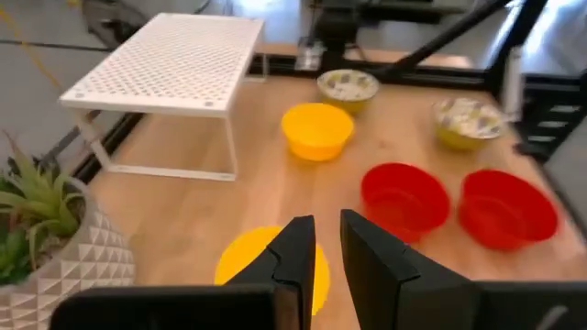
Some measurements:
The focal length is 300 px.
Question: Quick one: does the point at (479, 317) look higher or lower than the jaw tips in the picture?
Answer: lower

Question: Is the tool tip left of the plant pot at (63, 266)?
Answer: no

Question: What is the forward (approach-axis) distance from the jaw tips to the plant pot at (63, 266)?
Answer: 103 millimeters

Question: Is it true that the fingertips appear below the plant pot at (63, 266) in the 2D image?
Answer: no

